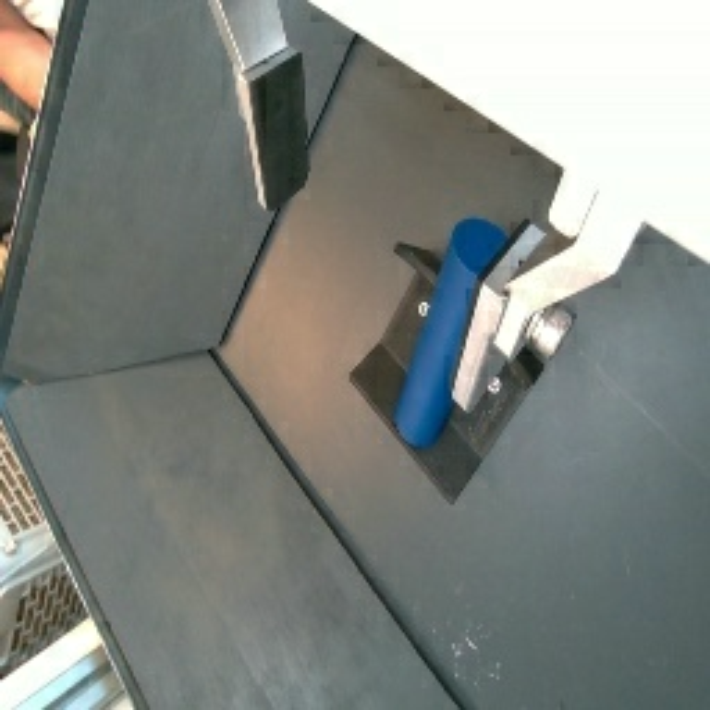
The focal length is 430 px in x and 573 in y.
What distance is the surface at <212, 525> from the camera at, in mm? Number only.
438
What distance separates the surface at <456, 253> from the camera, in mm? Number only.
248
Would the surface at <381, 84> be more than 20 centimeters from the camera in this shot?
Yes.
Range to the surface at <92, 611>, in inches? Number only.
16.2
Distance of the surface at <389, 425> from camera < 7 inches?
No.
